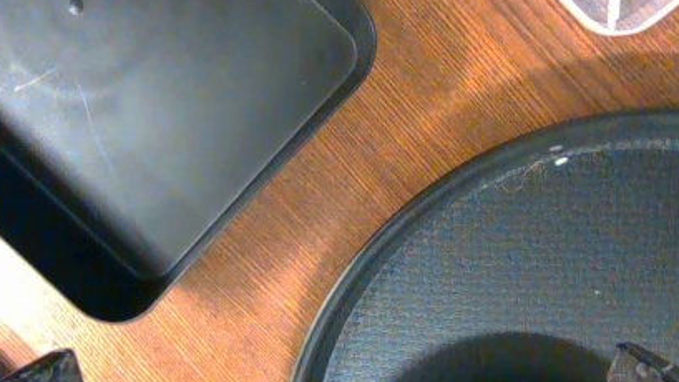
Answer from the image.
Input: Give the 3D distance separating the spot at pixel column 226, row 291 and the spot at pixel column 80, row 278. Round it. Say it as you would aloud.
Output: Three inches
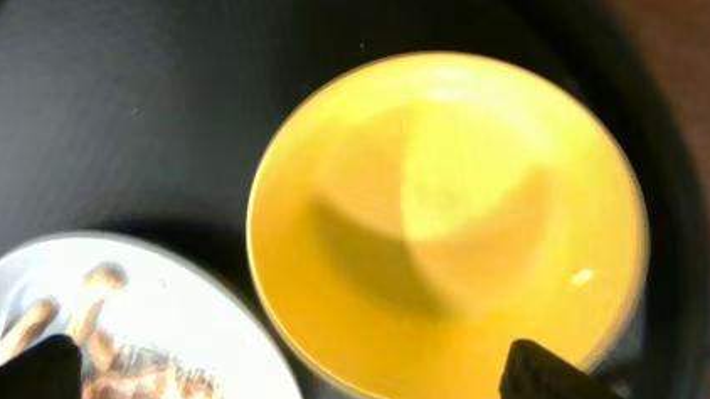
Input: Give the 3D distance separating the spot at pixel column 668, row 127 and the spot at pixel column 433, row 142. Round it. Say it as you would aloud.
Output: Three inches
